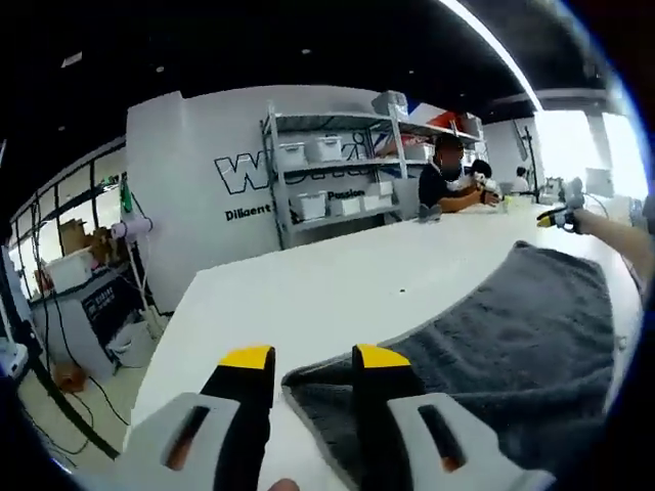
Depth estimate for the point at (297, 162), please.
Approximately 2.2 m.
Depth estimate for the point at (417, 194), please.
Approximately 1.7 m.
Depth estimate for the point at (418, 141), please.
Approximately 3.5 m.
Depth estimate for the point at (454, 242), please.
Approximately 0.6 m.
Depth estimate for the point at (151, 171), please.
Approximately 1.8 m.
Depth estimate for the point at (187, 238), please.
Approximately 2.2 m.
